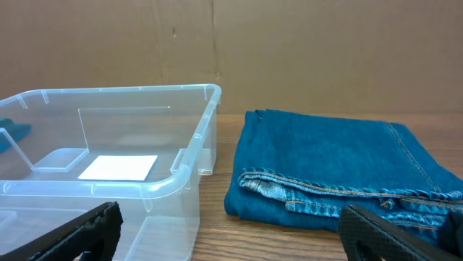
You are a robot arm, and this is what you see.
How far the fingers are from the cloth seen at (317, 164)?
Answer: approximately 276 mm
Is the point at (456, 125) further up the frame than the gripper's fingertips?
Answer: yes
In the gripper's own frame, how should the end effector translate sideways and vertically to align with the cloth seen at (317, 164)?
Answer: 126 mm to the right, 115 mm down
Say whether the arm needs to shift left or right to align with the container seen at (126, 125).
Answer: left
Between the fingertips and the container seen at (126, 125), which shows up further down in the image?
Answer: the fingertips
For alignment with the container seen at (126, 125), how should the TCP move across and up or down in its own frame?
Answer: 209 mm to the left, 116 mm down
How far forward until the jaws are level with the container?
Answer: approximately 355 mm
